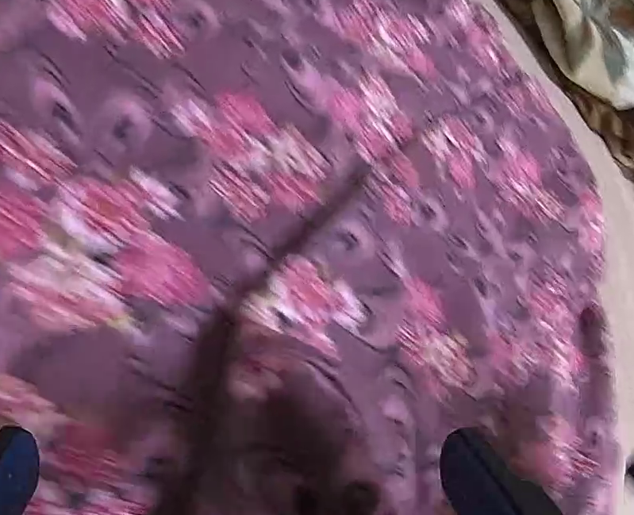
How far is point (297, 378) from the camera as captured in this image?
0.136m

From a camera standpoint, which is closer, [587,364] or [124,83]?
[124,83]

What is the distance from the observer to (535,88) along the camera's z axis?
1.256 ft

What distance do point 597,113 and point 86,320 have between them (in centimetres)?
64.0

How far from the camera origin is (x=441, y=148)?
266 millimetres

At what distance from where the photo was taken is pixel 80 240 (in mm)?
129

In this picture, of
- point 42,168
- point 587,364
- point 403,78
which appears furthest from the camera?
point 587,364

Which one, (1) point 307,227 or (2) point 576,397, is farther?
(2) point 576,397

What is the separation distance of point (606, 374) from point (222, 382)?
306 mm

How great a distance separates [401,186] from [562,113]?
0.384 metres

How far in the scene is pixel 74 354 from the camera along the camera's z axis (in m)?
0.117

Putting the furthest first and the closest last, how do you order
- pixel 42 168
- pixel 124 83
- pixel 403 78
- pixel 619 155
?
pixel 619 155, pixel 403 78, pixel 124 83, pixel 42 168

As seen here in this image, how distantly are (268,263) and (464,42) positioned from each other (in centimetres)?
26.3

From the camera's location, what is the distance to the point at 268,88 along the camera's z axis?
20.0 cm

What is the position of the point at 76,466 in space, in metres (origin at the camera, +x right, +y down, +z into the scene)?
(-0.061, 0.054, 0.107)

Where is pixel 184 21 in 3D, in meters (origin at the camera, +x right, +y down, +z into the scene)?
(-0.051, -0.099, 0.181)

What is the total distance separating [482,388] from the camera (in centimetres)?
22.7

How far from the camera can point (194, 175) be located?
16.3 cm

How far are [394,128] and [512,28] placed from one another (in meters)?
0.387

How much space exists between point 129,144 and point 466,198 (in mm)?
186

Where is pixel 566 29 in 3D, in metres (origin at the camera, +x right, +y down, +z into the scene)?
(0.300, -0.265, 0.474)

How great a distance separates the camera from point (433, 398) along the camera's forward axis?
0.658 feet

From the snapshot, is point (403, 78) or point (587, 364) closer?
point (403, 78)
